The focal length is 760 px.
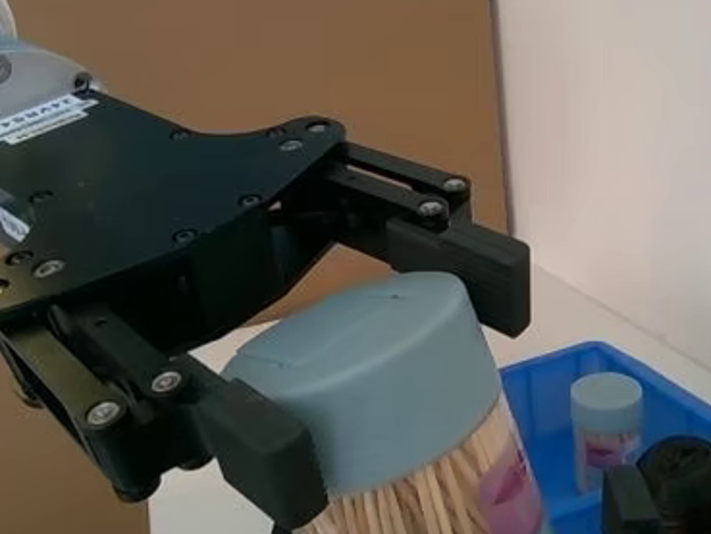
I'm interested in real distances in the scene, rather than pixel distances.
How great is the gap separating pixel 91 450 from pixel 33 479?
825 millimetres

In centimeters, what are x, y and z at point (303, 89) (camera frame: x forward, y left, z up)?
(85.1, 5.5, 19.6)

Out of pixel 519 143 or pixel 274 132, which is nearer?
pixel 274 132

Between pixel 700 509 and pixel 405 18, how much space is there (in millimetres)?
691

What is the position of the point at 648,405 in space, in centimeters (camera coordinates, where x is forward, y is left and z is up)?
(53.7, -21.5, -10.2)

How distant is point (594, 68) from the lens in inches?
28.74

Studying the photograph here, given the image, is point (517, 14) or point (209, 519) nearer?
point (209, 519)

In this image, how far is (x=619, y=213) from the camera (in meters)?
0.749

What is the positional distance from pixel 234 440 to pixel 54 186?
0.092 metres

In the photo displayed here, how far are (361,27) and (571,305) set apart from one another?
0.388m

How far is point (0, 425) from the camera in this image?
839 millimetres

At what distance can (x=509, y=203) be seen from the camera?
97.9 centimetres

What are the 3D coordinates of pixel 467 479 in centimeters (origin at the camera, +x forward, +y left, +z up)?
(12.4, -1.9, -3.5)

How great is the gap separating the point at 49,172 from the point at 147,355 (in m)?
0.074

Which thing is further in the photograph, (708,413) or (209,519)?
(209,519)

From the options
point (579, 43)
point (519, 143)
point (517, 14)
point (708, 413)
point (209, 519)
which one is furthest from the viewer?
point (519, 143)

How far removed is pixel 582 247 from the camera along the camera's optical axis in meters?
0.834

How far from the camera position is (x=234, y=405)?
11.9cm

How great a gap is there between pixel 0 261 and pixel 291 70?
0.717 metres

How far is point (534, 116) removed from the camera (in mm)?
869

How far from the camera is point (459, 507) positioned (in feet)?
0.406

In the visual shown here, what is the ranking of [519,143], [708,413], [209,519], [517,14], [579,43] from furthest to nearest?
[519,143] > [517,14] > [579,43] > [209,519] > [708,413]

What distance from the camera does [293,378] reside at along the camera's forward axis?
126mm
